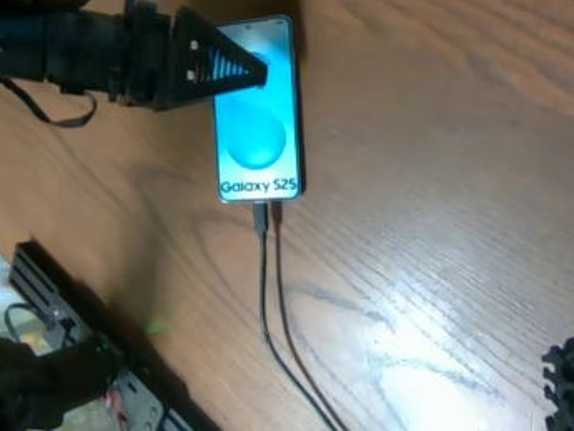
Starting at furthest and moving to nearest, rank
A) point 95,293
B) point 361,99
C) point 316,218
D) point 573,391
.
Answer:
1. point 95,293
2. point 316,218
3. point 361,99
4. point 573,391

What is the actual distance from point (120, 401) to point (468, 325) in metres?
0.36

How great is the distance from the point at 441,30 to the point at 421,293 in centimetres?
18.2

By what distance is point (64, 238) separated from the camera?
638mm

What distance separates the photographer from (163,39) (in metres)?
0.36

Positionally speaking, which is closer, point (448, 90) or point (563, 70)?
point (563, 70)

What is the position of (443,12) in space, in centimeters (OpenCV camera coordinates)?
(10.4, -13.6, 36.2)

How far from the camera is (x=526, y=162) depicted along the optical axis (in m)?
0.34

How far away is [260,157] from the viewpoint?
440 mm

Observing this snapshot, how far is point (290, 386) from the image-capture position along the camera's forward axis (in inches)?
18.28

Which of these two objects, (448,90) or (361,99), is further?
(361,99)

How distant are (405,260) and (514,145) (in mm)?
108

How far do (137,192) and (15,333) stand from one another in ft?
0.88

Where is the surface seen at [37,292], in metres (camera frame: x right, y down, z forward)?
(-0.300, 0.092, 0.636)

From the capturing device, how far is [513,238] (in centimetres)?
35.1

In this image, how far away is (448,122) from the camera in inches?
14.44

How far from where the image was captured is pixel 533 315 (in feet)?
1.15

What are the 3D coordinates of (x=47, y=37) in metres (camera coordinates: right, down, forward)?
(-0.158, -0.117, 0.344)

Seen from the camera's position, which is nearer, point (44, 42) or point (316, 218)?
point (44, 42)

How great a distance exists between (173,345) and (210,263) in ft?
0.34

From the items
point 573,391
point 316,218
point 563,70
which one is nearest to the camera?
point 573,391

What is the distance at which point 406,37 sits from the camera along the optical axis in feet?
1.24

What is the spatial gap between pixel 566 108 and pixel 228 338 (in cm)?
33.2
